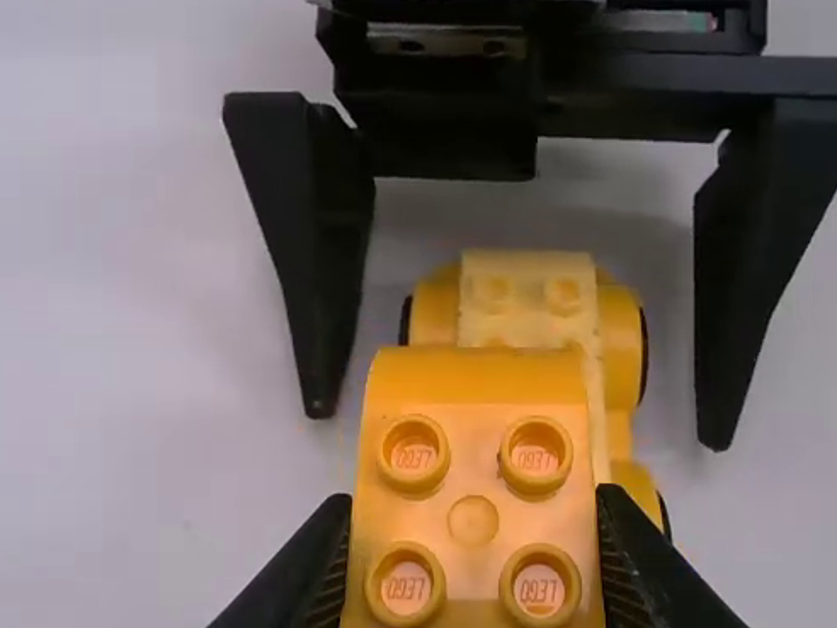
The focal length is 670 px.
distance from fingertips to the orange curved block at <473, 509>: 0.5 inches
